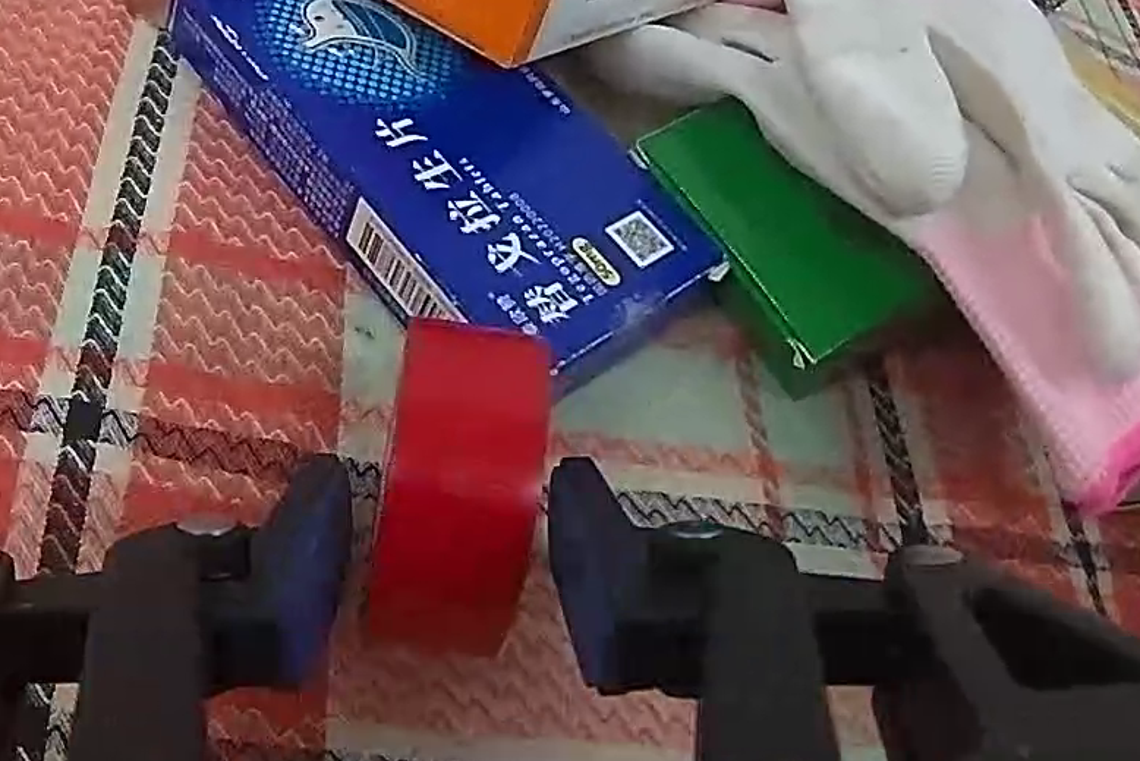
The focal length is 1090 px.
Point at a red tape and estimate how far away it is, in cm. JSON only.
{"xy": [454, 486], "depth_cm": 12.8}
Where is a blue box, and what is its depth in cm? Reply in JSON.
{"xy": [449, 164], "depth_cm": 19.6}
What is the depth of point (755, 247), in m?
0.202
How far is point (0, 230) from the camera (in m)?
0.179
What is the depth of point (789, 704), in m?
0.071
